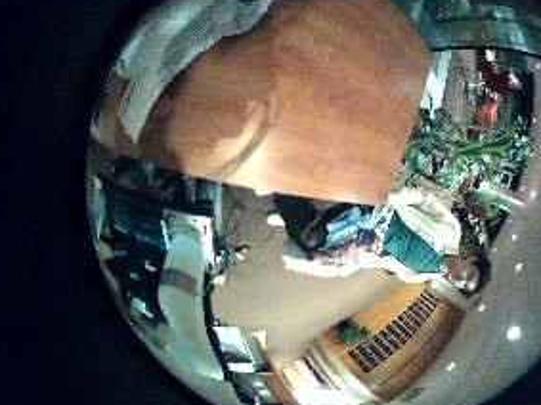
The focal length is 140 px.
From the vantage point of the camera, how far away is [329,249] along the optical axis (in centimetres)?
56.8

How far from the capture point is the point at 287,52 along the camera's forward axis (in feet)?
0.567

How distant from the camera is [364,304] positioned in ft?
9.484

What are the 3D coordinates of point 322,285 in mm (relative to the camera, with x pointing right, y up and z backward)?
(598, -1193, -1843)

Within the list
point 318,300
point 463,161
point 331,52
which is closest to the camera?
point 331,52

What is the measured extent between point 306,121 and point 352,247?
0.527m

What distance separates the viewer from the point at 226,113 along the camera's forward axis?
222 millimetres

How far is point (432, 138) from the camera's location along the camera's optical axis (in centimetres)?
31.4

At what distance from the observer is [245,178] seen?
0.909ft

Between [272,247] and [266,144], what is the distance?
1.215 m

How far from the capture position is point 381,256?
674 millimetres

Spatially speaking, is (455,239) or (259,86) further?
(455,239)

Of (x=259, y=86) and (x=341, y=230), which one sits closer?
(x=259, y=86)

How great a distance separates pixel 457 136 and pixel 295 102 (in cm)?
379.8

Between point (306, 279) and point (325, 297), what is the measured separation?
770 millimetres

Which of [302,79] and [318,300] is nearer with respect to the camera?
[302,79]

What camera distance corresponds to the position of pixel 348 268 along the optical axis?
22.36 inches

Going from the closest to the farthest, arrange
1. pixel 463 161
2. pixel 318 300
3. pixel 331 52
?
pixel 331 52 < pixel 463 161 < pixel 318 300

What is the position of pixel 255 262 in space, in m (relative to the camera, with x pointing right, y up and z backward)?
(-0.175, -0.559, -1.416)

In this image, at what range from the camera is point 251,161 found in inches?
10.37

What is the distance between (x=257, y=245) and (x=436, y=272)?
133.3cm

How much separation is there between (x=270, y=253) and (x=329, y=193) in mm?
1185

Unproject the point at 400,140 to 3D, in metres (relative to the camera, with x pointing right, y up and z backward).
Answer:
(0.348, 0.173, -0.259)
